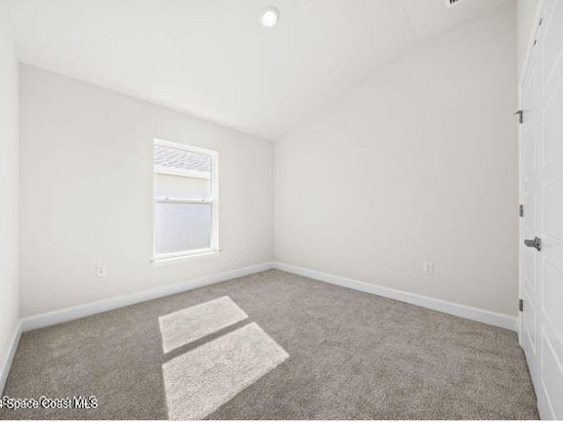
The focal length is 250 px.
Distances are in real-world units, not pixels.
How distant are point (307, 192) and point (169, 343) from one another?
273 cm

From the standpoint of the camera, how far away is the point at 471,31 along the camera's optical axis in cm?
251

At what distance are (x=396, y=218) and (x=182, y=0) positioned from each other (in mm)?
3003

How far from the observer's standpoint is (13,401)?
1.38 m

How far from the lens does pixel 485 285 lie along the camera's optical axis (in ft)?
8.04

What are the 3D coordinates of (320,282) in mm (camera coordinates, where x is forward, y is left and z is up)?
(3679, -567, -1063)

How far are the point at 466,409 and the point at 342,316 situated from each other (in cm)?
125

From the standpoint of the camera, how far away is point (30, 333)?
6.96 ft

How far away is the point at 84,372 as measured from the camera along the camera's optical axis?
1.64 metres

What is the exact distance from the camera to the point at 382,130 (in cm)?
312

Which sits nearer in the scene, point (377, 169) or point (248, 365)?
point (248, 365)

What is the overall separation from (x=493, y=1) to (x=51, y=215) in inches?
179

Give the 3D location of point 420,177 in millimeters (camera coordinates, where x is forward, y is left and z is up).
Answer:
(2848, -1580, 384)

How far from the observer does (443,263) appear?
107 inches

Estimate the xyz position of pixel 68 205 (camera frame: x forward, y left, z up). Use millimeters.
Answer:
(2379, 2082, 53)

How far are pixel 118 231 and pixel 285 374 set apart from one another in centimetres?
229

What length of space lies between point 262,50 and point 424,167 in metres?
2.17

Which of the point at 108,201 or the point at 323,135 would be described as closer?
the point at 108,201

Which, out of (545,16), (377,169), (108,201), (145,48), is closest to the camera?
(545,16)

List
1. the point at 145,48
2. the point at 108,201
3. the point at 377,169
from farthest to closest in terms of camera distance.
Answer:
the point at 377,169 > the point at 108,201 > the point at 145,48

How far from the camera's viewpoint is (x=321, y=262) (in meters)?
3.81

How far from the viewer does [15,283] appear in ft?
6.52

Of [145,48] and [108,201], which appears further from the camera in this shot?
[108,201]
